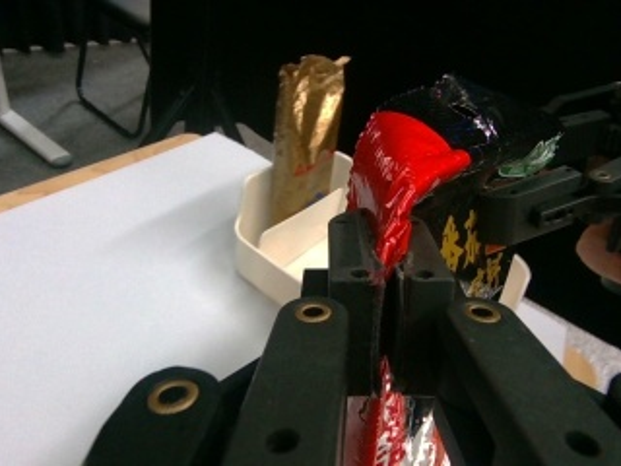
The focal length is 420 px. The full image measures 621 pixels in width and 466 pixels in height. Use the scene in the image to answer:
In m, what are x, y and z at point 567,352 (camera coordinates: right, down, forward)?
(0.283, 0.131, 0.445)

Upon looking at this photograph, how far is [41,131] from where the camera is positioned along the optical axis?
1.584 metres

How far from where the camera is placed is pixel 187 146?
548 mm

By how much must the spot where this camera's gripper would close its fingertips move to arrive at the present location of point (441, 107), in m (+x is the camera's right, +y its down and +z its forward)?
(0.023, -0.044, 0.009)

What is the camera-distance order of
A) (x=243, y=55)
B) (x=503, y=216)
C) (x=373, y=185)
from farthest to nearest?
(x=243, y=55), (x=503, y=216), (x=373, y=185)

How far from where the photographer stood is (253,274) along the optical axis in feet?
1.233

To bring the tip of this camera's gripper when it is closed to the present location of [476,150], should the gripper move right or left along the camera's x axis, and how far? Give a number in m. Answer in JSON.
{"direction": "right", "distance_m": 0.028}

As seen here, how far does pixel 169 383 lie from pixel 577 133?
214mm

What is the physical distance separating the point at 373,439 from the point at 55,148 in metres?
1.654

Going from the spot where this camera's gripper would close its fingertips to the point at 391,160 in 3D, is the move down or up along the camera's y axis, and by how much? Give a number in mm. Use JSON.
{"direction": "up", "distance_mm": 25}

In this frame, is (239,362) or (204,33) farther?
(204,33)

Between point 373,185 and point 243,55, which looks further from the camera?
point 243,55

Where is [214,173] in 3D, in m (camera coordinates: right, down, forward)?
(-0.115, -0.071, 0.516)

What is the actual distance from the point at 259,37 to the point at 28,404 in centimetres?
108.7

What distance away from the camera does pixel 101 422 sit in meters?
0.274

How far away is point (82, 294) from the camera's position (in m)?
0.344

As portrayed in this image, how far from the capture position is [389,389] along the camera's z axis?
3.42 inches

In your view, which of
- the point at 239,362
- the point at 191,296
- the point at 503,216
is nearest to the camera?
the point at 503,216

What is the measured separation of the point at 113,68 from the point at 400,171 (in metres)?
2.393

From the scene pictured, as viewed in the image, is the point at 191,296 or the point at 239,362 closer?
the point at 239,362

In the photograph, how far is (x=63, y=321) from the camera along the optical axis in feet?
1.059

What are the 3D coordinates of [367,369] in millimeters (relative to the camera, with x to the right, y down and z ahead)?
(11, 26, 80)

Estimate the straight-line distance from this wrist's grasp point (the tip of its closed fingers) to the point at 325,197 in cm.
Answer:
31.4

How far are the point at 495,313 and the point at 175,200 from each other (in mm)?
431

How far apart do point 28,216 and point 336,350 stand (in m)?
0.422

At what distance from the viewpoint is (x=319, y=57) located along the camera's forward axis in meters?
0.352

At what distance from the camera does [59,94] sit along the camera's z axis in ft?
5.978
